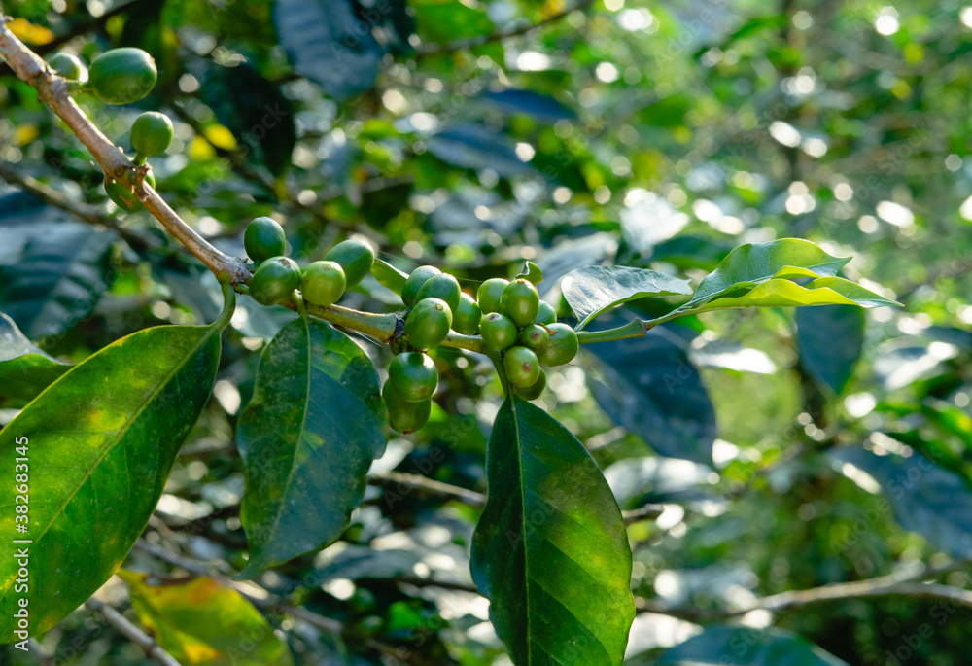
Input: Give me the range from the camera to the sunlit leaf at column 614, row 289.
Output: 22.1 cm.
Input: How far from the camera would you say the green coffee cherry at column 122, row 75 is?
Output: 22.5 cm.
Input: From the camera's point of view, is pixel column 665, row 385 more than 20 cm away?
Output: Yes.
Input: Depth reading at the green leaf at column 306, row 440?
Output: 20.0 cm.
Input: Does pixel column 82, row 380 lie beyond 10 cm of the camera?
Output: Yes.
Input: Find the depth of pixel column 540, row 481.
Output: 20.8 cm.
